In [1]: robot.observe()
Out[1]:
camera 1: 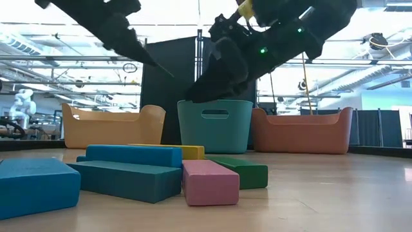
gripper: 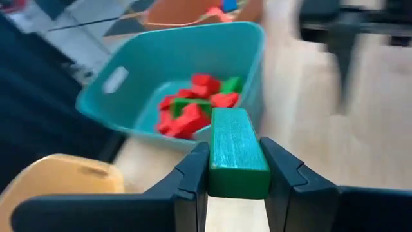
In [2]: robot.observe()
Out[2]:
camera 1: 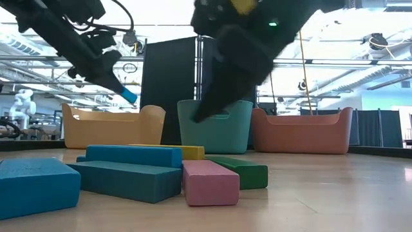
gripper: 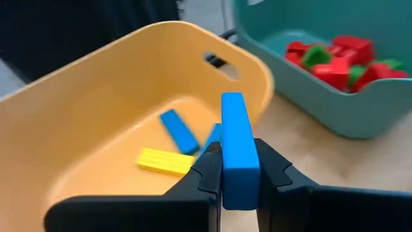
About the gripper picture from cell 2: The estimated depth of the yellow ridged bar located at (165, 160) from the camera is 26 cm.
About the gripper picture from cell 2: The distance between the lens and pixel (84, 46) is 114 cm.
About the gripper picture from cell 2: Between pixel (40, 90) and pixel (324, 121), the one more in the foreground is pixel (40, 90).
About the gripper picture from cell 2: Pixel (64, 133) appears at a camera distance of 25 cm.
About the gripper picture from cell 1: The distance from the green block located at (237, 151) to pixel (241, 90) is 29 cm.
